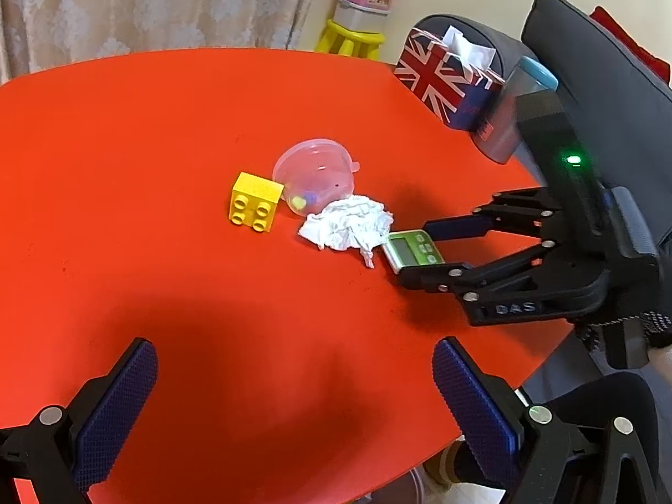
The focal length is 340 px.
Prompt: Planning a pinch grasp: is the yellow toy brick narrower than the 57 mm finger gap?
Response: Yes

Prompt: Work out how far the white tissue seen at (357, 222) is from the camera's viewpoint. Measure in millimetres.
Response: 242

Prompt: Which is the more faraway one, the yellow toy brick or the Union Jack tissue box?
Response: Union Jack tissue box

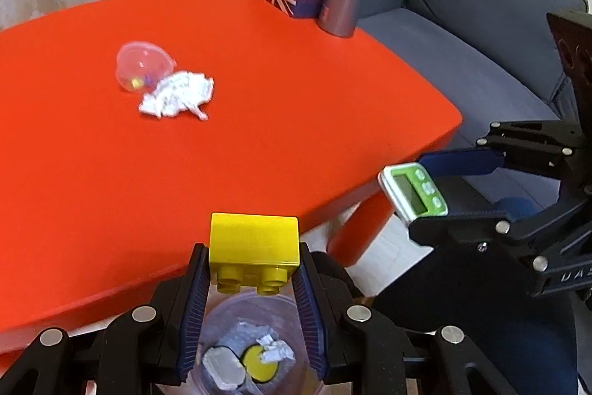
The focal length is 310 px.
Prompt: Work out how far the white tissue seen at (183, 90) is from the camera's viewpoint. Measure in millimetres.
Response: 287

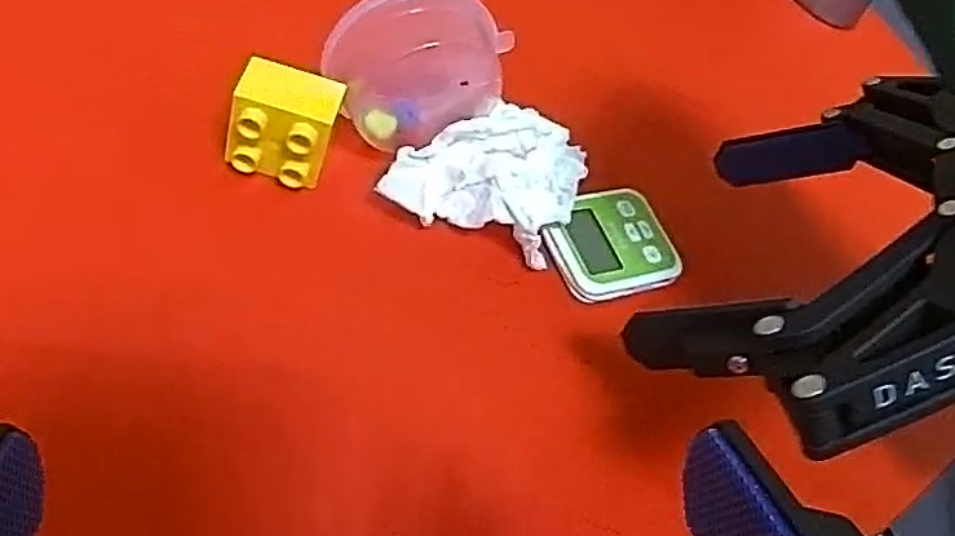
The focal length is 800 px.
Prompt: Work out how far the green-and-white digital timer is from the camera's viewpoint. Measure in millimetres.
Response: 260

